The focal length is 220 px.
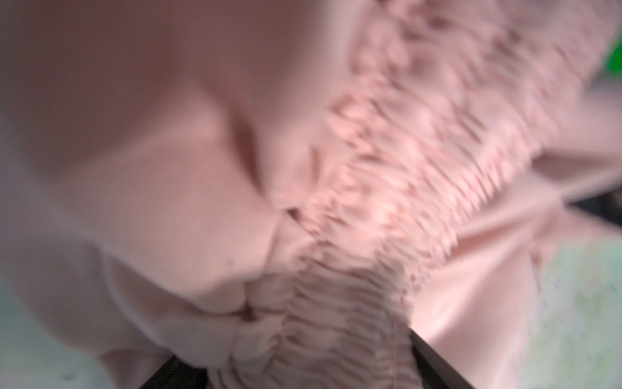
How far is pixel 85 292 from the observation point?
0.082 m

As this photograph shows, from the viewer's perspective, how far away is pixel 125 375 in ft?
0.284

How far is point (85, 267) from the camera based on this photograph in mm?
82

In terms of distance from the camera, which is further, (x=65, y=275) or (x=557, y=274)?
(x=557, y=274)

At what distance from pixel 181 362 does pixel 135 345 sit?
0.031 m

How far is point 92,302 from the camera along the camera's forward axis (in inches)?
3.25

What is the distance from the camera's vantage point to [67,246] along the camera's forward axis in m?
0.080

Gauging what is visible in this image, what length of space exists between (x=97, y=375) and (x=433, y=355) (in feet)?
0.414

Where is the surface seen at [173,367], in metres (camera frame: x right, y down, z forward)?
(-0.042, 0.048, 0.071)

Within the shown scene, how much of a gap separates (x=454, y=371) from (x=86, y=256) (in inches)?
5.23

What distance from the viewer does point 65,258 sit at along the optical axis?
8.0cm

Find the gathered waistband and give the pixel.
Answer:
(353, 303)

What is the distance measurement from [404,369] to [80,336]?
11.9cm

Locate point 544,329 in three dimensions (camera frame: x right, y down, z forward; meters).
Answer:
(0.199, 0.092, 0.179)

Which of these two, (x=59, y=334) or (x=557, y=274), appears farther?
(x=557, y=274)

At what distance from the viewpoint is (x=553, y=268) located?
0.171 meters

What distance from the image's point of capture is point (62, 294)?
0.262 ft
